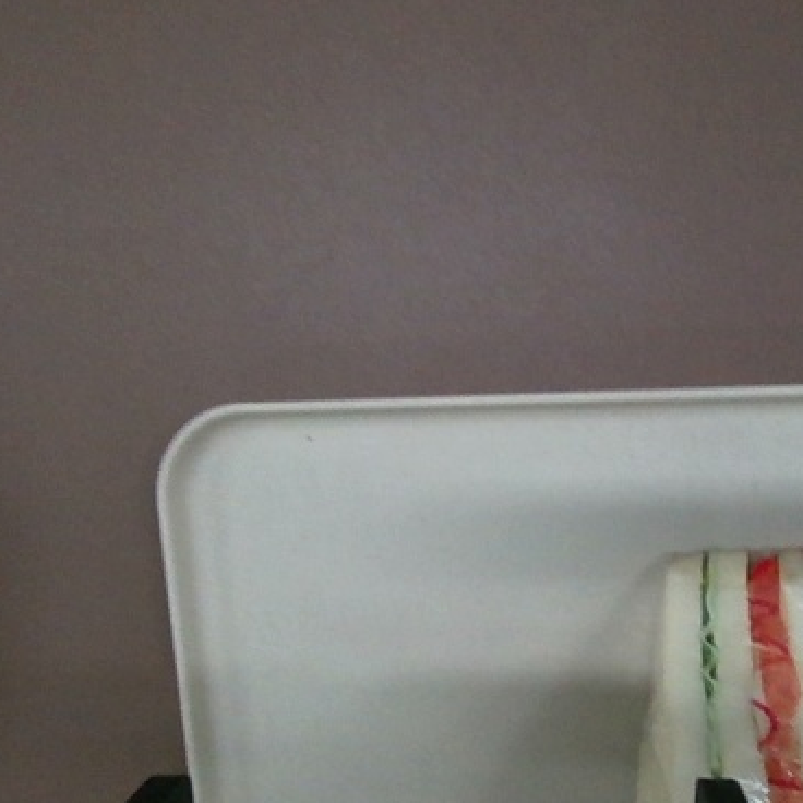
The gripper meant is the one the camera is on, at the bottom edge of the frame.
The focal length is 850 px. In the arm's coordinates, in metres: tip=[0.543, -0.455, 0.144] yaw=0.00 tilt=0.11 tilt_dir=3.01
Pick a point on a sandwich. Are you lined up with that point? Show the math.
Sandwich: pixel (760, 681)
Spot straight below the gripper: (522, 605)
Error right in the picture ≈ 0.077 m
Error up in the picture ≈ -0.012 m
Picture right, in the arm's axes = (cos(yaw), sin(yaw)) = (cos(0.00), sin(0.00)) = (1.000, 0.000)
Picture up, in the arm's axes = (-sin(yaw), cos(yaw)) = (0.000, 1.000)
Move = error right · picture right + error up · picture up = 0.077 · (1.000, 0.000) + (-0.012) · (0.000, 1.000) = (0.077, -0.012) m
Goal = tip + move = (0.543, -0.455) + (0.077, -0.012) = (0.620, -0.467) m
Distance to move = √(0.077² + (-0.012)²) = 0.078 m
Lined up (within 0.02 m)? 0.078 ≥ 0.02, so no
